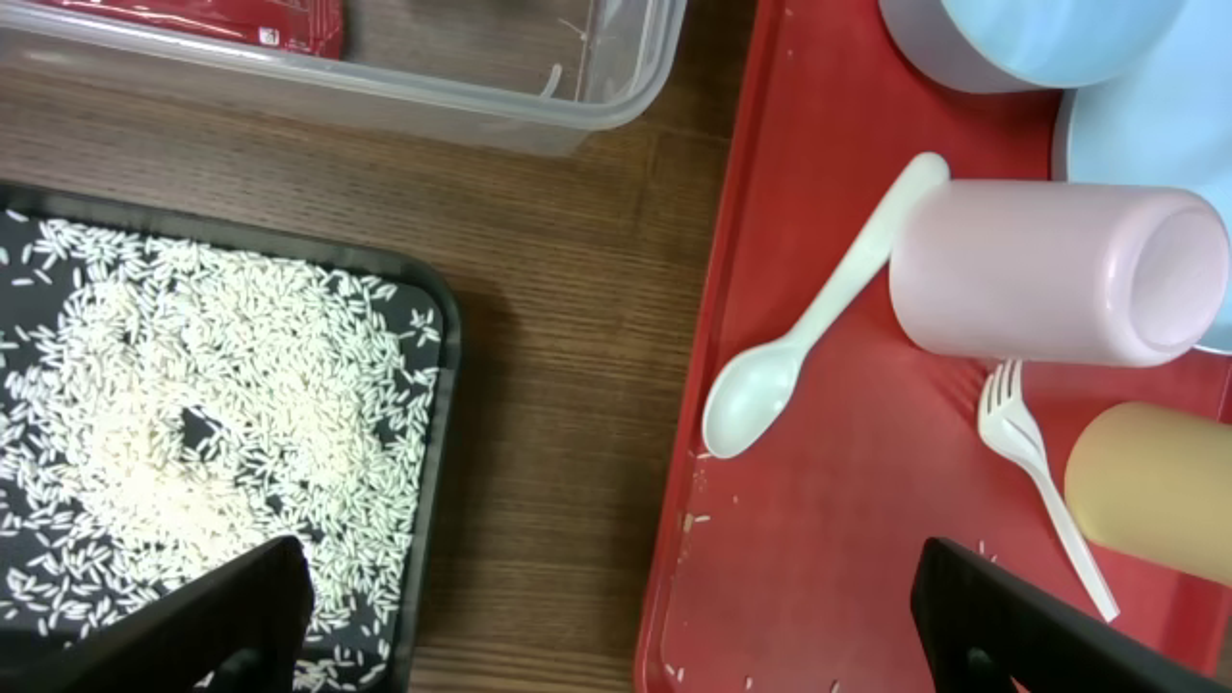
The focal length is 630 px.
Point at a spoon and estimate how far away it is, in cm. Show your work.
Location: (755, 384)
Opposite edges: (708, 448), (930, 152)
Size in pixels = sqrt((930 - 708)**2 + (448 - 152)**2) = 370 px
Physical size ~ 15.7 cm
Distance from the camera = focal length * physical size / size in pixels = 630 * 15.7 / 370 = 26.7 cm
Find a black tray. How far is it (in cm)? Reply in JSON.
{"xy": [41, 203], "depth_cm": 21.2}
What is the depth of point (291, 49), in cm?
22.6
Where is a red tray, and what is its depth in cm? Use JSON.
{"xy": [776, 615], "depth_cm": 28.1}
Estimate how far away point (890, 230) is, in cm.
26.2
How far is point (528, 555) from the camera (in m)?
0.261
